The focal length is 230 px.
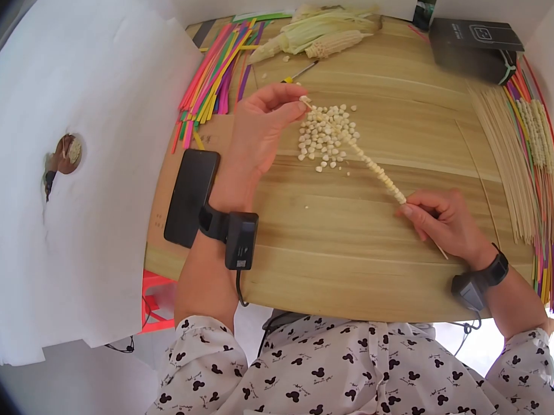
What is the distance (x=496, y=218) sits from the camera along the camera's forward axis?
0.806 ft

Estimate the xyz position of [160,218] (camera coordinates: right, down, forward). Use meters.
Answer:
(-0.213, 0.020, 0.382)

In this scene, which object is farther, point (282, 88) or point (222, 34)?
point (222, 34)

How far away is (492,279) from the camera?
198mm

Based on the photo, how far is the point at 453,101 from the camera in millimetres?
289

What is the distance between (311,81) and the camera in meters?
0.356

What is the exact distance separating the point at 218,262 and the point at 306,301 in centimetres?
13.3

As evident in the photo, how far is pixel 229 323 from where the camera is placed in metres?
0.305

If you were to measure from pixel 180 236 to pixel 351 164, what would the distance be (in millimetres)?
303

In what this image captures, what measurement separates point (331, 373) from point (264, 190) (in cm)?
26.8

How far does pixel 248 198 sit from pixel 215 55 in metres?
0.346

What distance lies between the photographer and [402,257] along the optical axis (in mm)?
280

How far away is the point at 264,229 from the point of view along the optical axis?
13.55 inches

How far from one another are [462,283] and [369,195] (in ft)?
0.614

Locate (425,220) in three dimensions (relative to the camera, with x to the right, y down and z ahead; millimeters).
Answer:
(176, 16, 237)

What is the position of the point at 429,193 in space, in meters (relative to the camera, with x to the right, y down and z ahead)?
(0.183, -0.017, 0.235)

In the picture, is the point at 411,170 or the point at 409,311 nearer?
the point at 409,311

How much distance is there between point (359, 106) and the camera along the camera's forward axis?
0.331 m

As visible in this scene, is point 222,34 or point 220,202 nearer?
point 220,202

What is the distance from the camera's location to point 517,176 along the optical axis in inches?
9.22

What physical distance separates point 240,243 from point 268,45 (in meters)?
0.365
